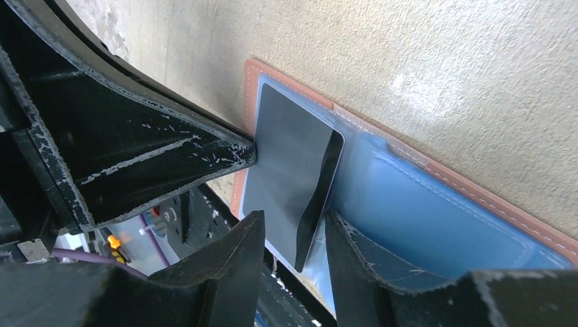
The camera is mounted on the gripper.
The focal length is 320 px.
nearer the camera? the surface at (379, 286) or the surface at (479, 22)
surface at (379, 286)
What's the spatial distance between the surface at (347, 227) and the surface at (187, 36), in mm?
157
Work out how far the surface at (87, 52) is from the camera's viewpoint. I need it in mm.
115
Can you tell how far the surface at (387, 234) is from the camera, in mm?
125
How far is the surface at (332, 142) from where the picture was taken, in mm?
133
